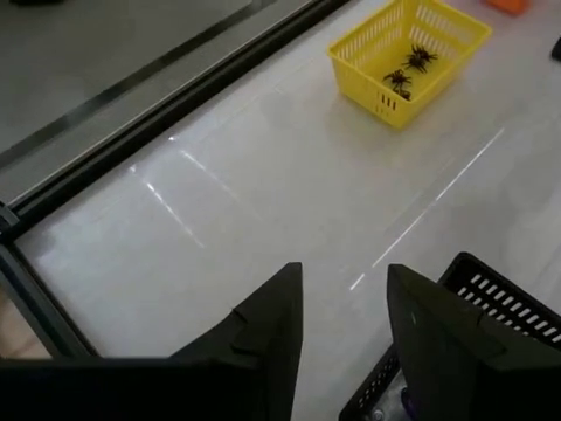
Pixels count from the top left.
[request] quick check: the spot at pixel (80, 43) or the spot at pixel (512, 306) closer to cam? Reply in plain English.
[reply] That's the spot at pixel (512, 306).
[request] quick check: the spot at pixel (138, 338) or the spot at pixel (448, 339) closer to cam? Reply in plain English.
[reply] That's the spot at pixel (448, 339).
[request] quick check: the spot at pixel (410, 84) or the spot at pixel (48, 129) closer to cam? Reply in plain English.
[reply] That's the spot at pixel (410, 84).
[request] How far are the spot at pixel (175, 116) and the spot at pixel (80, 43) from each other? Reply in plain English.
[reply] 1645 mm
[request] Say how far the spot at pixel (448, 339) is from the spot at pixel (410, 84). Reply in plain English.
[reply] Roughly 415 mm in a straight line.
[request] Could you estimate how far the spot at pixel (175, 116) is from the camera? Reply in plain English.
[reply] 430 mm.
[request] what's the real distance the spot at pixel (512, 306) to the spot at pixel (48, 129)
Reply in plain English.
[reply] approx 1682 mm
